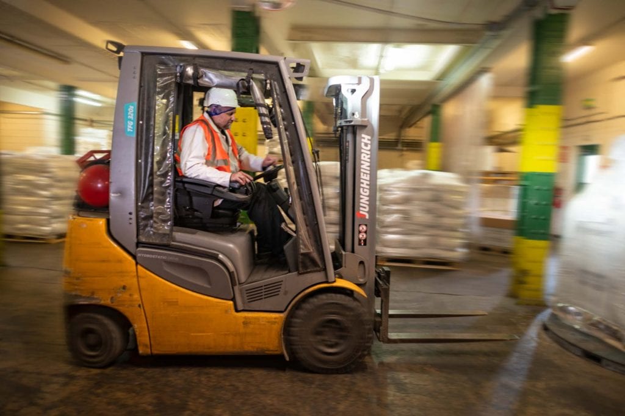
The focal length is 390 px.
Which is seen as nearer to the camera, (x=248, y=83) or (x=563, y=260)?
(x=248, y=83)

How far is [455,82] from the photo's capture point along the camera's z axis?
8391 millimetres

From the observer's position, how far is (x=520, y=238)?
16.2 feet

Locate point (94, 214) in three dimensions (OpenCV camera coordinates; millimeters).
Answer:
(-1532, 45, 2707)

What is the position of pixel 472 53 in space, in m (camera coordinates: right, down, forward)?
(3.01, -2.91, 7.27)

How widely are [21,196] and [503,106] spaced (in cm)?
1279

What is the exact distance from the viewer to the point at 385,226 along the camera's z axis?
21.8 ft

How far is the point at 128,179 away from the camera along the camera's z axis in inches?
102

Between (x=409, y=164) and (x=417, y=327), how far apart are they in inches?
323

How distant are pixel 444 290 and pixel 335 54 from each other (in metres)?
5.78

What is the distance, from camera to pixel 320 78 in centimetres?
986

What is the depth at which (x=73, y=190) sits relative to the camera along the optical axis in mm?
7965

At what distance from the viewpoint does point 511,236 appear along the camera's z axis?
7965 millimetres

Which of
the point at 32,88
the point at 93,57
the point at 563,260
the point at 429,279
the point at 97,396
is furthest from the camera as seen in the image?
the point at 32,88

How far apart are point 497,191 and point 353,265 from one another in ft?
23.1

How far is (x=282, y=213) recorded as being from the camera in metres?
3.42

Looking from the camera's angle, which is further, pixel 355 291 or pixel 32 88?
pixel 32 88

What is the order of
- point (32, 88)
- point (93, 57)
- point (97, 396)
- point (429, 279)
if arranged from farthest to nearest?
1. point (32, 88)
2. point (93, 57)
3. point (429, 279)
4. point (97, 396)

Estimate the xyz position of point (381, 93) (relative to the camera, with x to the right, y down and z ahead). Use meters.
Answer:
(2.08, -3.44, 11.59)

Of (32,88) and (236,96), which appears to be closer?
(236,96)

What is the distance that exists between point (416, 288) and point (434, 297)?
1.34 ft

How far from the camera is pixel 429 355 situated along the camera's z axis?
3.34 meters

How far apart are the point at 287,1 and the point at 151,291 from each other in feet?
12.3
